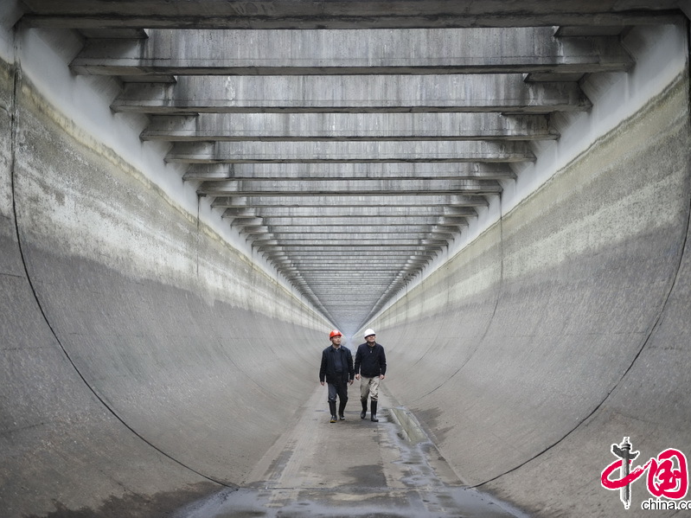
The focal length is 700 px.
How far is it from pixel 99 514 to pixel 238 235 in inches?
731

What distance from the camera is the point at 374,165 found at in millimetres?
16534

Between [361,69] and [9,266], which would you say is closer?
[9,266]

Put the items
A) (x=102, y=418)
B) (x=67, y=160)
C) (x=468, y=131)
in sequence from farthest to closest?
(x=468, y=131)
(x=67, y=160)
(x=102, y=418)

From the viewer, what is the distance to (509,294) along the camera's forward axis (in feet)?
53.4

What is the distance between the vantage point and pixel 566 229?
40.7 ft

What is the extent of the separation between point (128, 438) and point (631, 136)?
25.4 ft

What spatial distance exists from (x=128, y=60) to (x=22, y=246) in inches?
119

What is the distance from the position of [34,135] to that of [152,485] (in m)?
4.56

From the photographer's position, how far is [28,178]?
8561 mm

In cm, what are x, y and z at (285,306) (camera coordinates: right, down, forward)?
(-361, 287, 4205)

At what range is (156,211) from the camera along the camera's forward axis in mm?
13835

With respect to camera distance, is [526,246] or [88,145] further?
[526,246]

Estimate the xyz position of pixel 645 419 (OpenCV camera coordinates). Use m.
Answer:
(3.02, 1.62, 7.01)

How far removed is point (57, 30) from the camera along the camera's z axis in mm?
8937

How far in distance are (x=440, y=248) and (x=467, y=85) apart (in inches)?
745

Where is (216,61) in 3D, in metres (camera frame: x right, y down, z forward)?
(-1.74, -2.66, 9.38)

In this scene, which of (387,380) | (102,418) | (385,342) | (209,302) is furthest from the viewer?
(385,342)

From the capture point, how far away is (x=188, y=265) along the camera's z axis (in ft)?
54.1

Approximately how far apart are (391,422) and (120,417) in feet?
22.7

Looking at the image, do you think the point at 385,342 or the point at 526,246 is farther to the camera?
the point at 385,342

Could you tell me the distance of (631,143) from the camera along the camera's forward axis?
974 cm

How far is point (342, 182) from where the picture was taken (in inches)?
703
